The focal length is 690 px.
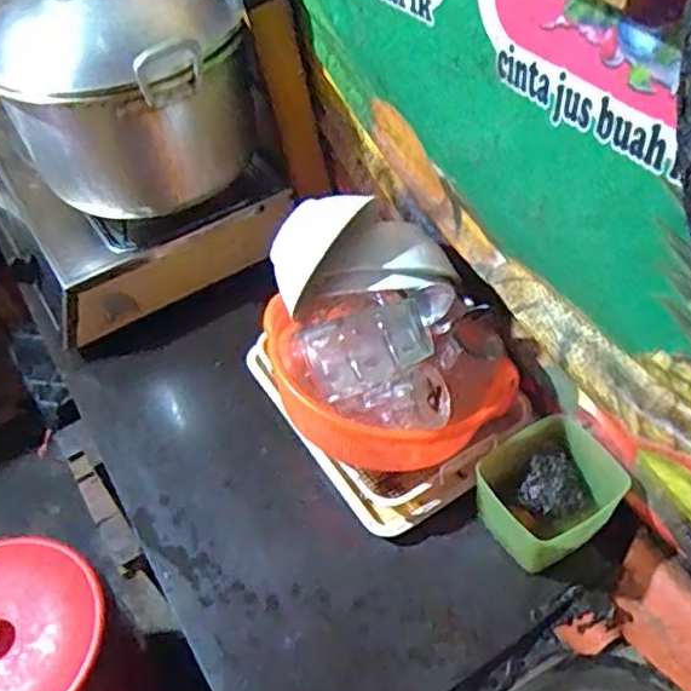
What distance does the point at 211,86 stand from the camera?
0.782m

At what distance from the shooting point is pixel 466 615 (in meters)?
0.677

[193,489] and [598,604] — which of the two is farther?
[193,489]

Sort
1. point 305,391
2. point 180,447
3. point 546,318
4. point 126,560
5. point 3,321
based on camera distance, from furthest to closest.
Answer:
1. point 3,321
2. point 126,560
3. point 180,447
4. point 305,391
5. point 546,318

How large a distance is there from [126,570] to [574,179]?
0.993 meters

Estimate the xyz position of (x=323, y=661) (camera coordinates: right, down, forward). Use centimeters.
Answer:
(-2.1, 30.9, 66.1)

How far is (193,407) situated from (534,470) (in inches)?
18.01

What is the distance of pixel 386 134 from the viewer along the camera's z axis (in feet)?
2.466

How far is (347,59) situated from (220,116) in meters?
0.174

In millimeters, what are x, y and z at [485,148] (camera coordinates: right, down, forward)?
(118, -165, 576)

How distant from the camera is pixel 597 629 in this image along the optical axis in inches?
26.13

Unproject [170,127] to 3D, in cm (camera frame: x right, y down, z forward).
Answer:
(-19.7, -24.5, 78.6)

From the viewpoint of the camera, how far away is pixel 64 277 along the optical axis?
2.848ft

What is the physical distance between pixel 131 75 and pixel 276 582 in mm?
540

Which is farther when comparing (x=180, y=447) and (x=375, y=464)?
(x=180, y=447)

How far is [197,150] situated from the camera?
0.829 m

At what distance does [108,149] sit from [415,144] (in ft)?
1.156

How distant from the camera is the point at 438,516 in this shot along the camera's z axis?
0.738 metres

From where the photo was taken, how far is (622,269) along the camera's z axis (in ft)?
1.655

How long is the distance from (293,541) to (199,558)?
0.104 metres

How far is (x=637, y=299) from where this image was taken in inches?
19.83

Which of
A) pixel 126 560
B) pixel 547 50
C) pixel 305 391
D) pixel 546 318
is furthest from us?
pixel 126 560

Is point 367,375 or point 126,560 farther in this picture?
point 126,560
